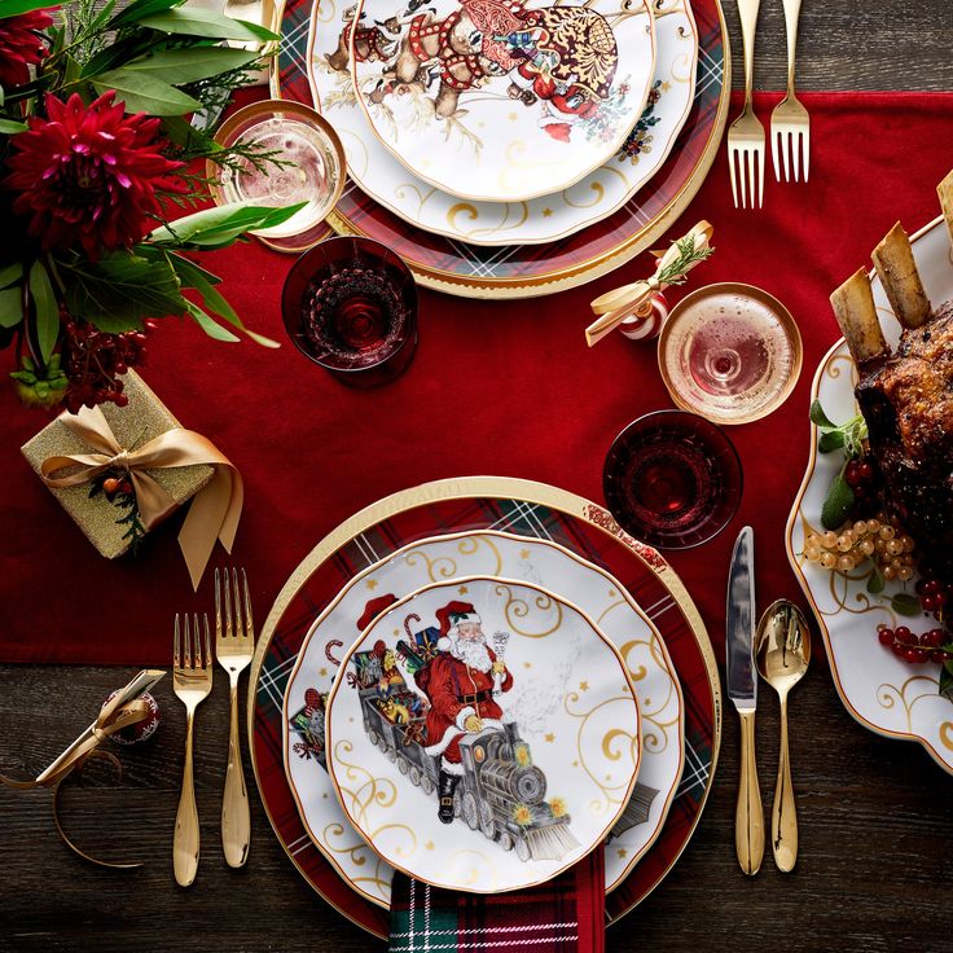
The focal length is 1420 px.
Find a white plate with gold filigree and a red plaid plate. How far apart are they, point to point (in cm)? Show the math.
White plate with gold filigree: at (451, 566), depth ~ 97.2 cm
Red plaid plate: at (482, 515), depth ~ 98.5 cm
Difference in the image plane ~ 4.0 cm
Depth difference = 98.5 - 97.2 = 1.3 cm
Total distance = sqrt(difference in the image plane**2 + depth difference**2) = sqrt(4.0**2 + 1.3**2) = 4.2 cm
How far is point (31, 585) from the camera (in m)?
1.031
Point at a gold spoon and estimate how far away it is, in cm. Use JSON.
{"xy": [784, 677], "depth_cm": 100.6}
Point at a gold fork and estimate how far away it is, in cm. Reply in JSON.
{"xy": [233, 664], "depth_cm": 101.0}
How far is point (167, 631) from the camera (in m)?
1.028
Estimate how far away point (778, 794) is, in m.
1.009
